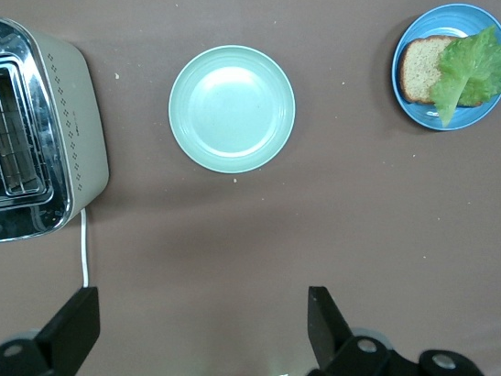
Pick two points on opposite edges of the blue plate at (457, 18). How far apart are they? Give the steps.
True size: about 19.9 cm
Edges: (451, 4), (451, 129)
Apparent size = 129 - 4 = 125 px
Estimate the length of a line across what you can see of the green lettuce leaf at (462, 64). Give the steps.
True size: about 11.0 cm
Edges: (452, 41), (481, 102)
Apparent size = sqrt((481 - 452)^2 + (102 - 41)^2) = 68 px
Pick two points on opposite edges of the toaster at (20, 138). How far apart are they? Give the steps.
True size: about 24.0 cm
Edges: (20, 24), (20, 238)
Apparent size = 238 - 24 = 214 px
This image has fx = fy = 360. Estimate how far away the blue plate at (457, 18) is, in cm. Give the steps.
Depth = focal length * true size / apparent size = 360 * 19.9 / 125 = 57.3 cm
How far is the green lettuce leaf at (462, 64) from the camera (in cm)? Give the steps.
Depth = focal length * true size / apparent size = 360 * 11.0 / 68 = 58.2 cm
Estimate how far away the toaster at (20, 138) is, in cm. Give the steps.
Depth = focal length * true size / apparent size = 360 * 24.0 / 214 = 40.4 cm
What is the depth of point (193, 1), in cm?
54.7
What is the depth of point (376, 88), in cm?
58.6
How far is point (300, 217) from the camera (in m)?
0.62
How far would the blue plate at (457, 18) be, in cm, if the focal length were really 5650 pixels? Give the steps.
Depth = focal length * true size / apparent size = 5650 * 19.9 / 125 = 899.5 cm
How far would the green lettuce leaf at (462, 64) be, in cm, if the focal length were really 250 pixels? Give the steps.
Depth = focal length * true size / apparent size = 250 * 11.0 / 68 = 40.4 cm
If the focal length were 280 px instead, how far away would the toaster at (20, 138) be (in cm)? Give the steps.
Depth = focal length * true size / apparent size = 280 * 24.0 / 214 = 31.4 cm
